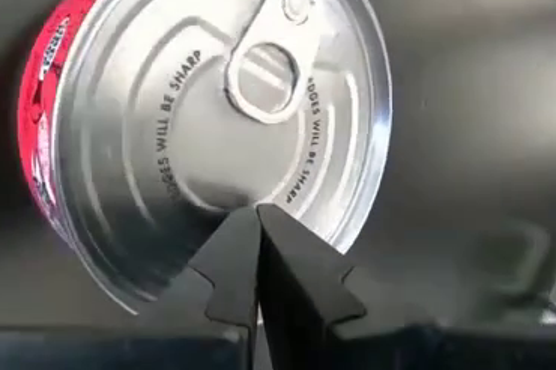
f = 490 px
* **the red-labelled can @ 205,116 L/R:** Left
